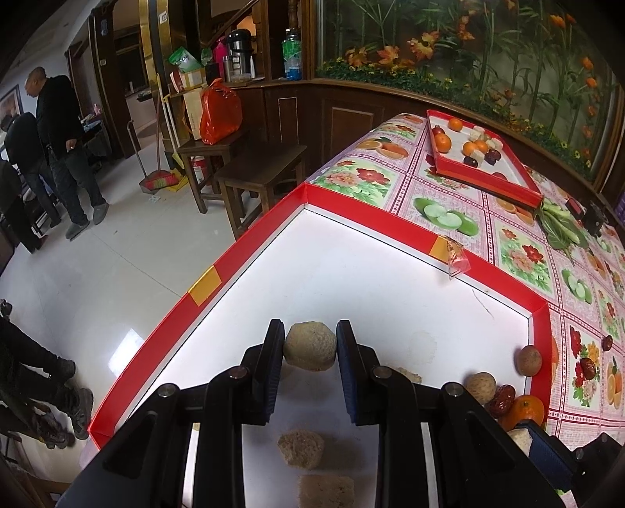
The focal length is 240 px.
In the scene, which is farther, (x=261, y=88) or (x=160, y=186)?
(x=160, y=186)

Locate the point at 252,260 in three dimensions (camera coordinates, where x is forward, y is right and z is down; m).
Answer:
(0.181, -0.043, -0.003)

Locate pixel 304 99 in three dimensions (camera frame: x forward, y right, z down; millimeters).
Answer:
(1064, -30, -879)

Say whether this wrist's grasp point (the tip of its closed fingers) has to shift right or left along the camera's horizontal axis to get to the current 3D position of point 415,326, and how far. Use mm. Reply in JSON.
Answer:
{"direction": "right", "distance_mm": 74}

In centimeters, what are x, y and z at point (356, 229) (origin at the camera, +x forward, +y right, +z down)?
(20.8, 4.1, -3.0)

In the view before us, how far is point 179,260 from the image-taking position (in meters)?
1.21

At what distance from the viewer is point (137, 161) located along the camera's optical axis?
2.17 m

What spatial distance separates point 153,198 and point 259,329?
6.560 ft

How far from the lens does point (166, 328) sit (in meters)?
0.12

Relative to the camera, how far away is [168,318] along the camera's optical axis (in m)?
0.12

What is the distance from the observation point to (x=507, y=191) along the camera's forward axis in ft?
0.85

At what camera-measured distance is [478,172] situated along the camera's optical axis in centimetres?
26.6

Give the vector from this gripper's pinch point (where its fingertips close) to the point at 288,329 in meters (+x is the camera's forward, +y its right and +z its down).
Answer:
(0.020, -0.013, 0.007)

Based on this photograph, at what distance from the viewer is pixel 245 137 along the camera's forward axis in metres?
1.14

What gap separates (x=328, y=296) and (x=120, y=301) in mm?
1383

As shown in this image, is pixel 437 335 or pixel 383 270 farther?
pixel 383 270

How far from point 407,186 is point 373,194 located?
0.06 meters

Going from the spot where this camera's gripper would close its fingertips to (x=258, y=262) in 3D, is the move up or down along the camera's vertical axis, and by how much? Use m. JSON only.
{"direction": "up", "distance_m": 0.037}

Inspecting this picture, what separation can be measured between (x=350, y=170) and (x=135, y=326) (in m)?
1.22

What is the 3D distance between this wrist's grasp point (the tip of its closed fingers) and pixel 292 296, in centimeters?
3.9

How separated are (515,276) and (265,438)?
27.1cm

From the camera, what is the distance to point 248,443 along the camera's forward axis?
0.10 metres

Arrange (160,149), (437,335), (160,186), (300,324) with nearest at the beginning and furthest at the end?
(300,324)
(437,335)
(160,186)
(160,149)

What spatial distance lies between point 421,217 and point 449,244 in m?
0.08

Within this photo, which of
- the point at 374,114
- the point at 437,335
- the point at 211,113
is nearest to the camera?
the point at 437,335

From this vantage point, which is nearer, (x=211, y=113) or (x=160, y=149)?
(x=211, y=113)

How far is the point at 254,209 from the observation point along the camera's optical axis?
1.39 m
